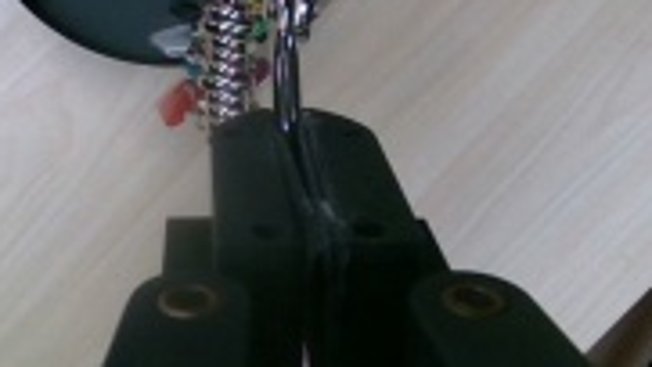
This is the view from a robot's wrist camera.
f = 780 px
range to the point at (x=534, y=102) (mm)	349
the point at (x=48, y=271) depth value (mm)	324
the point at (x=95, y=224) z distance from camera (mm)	323
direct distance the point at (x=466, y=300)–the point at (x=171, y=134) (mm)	259
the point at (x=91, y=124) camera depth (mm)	314
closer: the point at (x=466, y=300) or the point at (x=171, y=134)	point at (x=466, y=300)
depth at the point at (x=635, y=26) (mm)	350
